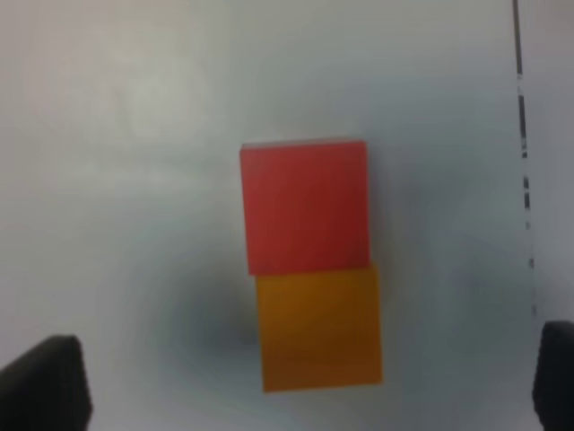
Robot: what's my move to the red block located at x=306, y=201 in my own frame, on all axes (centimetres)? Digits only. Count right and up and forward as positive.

[+0.2, +1.3, +6.3]

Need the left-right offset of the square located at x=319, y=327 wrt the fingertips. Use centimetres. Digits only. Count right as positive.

+0.7

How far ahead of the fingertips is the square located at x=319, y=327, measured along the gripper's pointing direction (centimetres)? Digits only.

4.8

